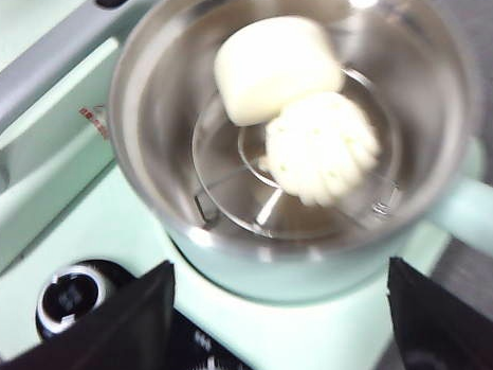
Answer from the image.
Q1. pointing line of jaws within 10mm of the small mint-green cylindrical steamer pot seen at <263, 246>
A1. nope

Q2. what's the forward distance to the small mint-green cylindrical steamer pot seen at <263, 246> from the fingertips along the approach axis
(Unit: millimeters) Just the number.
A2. 46

